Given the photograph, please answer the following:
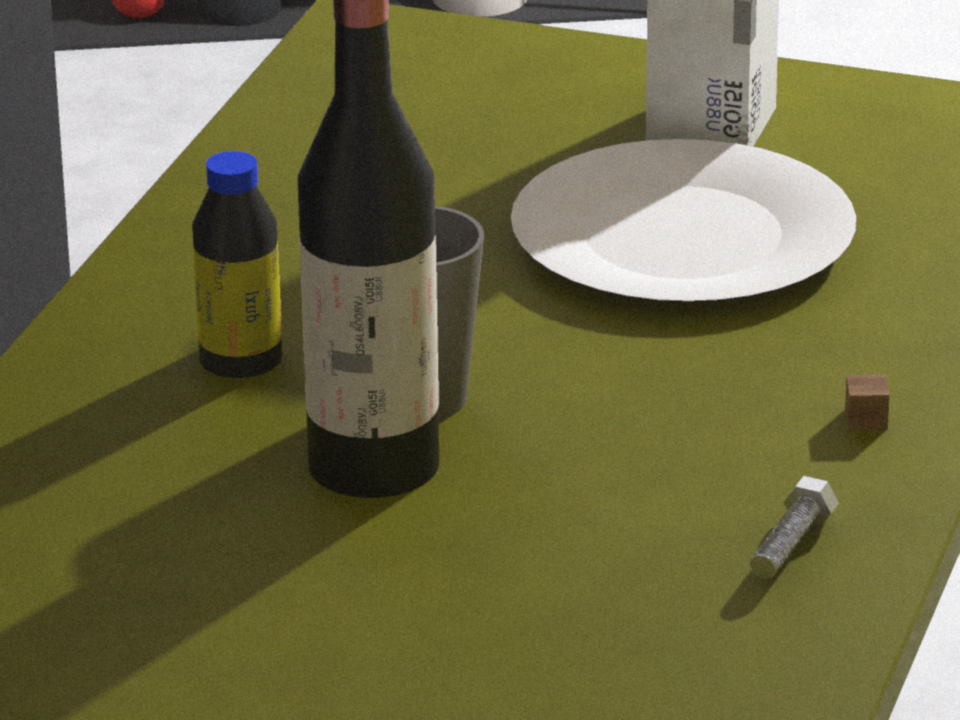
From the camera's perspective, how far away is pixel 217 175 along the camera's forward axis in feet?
7.497

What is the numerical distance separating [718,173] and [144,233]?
1.234ft

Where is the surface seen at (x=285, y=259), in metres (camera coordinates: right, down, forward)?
(-0.123, -0.064, 2.468)

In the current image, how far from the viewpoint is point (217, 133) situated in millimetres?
2624

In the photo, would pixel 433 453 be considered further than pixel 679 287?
No

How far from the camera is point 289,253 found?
8.121ft

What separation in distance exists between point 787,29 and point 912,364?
193.1 cm

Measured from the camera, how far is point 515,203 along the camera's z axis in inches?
98.39

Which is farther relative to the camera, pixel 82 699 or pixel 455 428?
pixel 455 428

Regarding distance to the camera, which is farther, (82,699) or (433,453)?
(433,453)

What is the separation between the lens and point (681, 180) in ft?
8.347

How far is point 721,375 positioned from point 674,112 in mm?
304

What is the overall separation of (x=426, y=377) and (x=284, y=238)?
32.0 centimetres

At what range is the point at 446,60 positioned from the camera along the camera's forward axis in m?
2.718

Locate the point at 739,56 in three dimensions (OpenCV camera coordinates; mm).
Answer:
(170, -199, 2550)

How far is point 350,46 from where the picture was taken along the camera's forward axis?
2.105 meters

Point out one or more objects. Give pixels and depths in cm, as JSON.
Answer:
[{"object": "bottle", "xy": [368, 277], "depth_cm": 214.8}]

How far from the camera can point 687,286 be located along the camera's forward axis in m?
2.409
